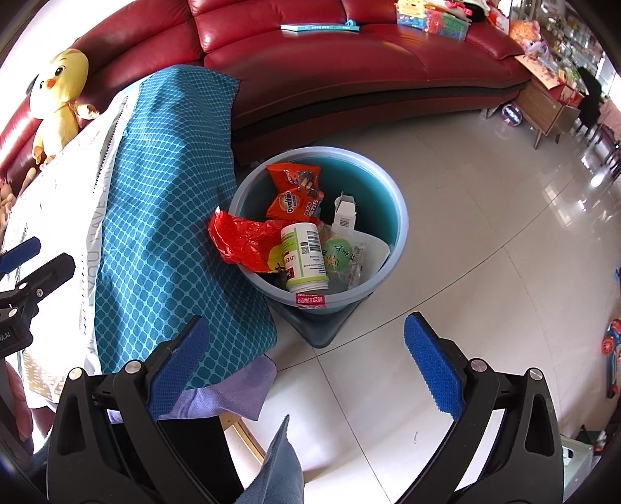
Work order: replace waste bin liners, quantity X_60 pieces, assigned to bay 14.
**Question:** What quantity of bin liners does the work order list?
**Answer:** The work order lists a quantity of X_60 pieces.

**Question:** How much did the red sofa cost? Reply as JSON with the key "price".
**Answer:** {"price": "can't tell from the photo"}

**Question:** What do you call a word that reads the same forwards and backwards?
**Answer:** A palindrome.

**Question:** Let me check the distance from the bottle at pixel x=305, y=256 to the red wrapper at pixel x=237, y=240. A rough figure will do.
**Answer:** Approx. 8 centimetres

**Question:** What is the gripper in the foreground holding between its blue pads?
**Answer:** Nothing; it's open and empty.

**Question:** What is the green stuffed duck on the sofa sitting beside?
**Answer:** The stuffed duck is yellow, not green, and it sits beside a patterned blue and white cloth.

